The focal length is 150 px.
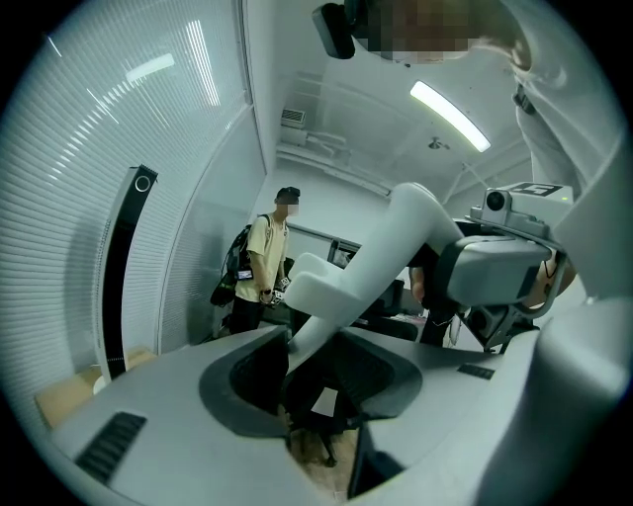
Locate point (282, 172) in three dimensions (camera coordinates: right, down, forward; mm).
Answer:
(-496, -1327, 2261)

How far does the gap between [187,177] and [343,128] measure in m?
2.344

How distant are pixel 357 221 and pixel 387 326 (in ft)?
7.057

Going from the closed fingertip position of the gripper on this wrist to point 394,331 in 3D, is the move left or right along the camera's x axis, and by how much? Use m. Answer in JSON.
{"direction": "right", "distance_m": 0.285}

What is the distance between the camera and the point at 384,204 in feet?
8.173

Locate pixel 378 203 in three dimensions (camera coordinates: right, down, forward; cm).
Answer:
(117.1, -89.5, 247.5)

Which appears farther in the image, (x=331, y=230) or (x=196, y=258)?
(x=331, y=230)

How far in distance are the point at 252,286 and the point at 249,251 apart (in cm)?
29.3

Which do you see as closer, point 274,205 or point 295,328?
point 295,328

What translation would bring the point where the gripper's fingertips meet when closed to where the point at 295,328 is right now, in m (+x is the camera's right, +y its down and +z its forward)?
(-0.081, 0.265, 0.479)

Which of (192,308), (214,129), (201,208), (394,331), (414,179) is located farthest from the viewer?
(414,179)

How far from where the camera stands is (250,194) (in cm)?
171.4

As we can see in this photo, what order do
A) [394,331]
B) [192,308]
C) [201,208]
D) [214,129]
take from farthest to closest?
[192,308]
[201,208]
[214,129]
[394,331]

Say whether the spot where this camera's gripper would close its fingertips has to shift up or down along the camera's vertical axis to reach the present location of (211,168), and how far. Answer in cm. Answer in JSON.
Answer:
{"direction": "up", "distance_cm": 65.5}

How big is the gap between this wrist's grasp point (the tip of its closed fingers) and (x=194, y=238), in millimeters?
1217

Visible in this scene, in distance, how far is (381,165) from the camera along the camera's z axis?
7.708 ft

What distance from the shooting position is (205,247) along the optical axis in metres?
1.114

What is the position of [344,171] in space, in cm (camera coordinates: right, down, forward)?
(49.4, -126.3, 211.8)

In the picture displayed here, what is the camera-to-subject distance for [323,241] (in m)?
2.406

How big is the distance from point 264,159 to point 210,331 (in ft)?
7.361

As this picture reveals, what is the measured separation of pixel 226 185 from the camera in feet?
3.771

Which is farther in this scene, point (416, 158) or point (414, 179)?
point (414, 179)

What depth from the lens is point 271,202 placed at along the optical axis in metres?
2.213

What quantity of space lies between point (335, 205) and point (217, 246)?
182.9cm

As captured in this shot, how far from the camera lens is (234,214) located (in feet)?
4.877

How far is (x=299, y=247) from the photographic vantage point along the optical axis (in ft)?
7.637

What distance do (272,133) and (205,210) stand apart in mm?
1400
